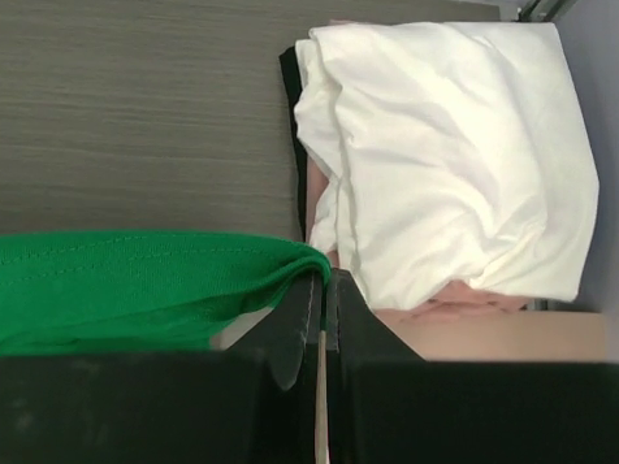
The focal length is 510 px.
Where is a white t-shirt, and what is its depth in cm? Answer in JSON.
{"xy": [450, 156], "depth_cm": 38.4}
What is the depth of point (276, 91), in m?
0.48
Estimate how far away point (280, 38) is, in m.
0.50
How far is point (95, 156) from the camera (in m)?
0.44
